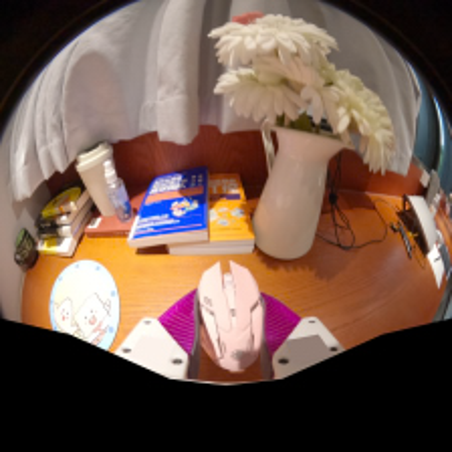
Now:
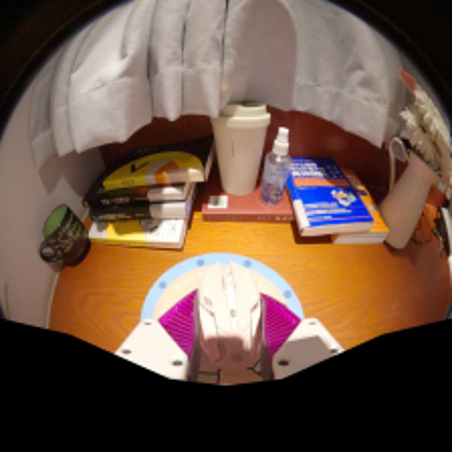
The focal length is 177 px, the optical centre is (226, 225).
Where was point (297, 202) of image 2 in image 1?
[137, 218]
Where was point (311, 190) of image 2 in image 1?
[155, 205]
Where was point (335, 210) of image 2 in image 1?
[163, 222]
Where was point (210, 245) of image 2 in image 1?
[85, 254]
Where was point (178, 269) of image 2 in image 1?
[68, 270]
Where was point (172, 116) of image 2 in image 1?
[46, 177]
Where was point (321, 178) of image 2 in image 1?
[175, 190]
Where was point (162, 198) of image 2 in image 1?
[61, 223]
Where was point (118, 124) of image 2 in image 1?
[26, 189]
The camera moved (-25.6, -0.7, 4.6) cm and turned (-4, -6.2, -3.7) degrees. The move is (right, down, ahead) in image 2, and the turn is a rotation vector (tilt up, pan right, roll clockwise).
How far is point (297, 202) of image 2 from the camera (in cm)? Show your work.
Same point in image 1: (137, 218)
Lens distortion: too large to triangulate
Depth ~ 27.8 cm
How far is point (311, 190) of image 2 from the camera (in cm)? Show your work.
Same point in image 1: (155, 205)
Lens distortion: too large to triangulate
Depth ~ 29.0 cm
